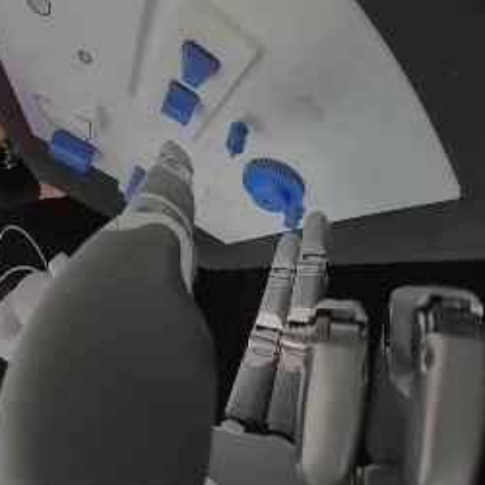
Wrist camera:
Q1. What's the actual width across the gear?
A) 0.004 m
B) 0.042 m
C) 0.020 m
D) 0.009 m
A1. B

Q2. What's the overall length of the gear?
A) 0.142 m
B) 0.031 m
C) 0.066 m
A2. C

